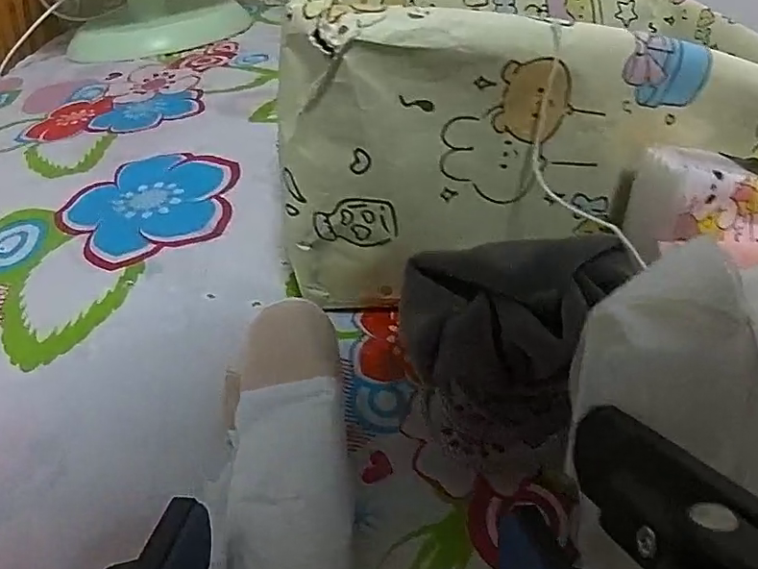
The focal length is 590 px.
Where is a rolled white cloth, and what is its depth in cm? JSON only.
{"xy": [292, 513], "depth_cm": 12.4}
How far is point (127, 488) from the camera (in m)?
0.146
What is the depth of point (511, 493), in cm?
14.7
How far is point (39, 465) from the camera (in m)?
0.150
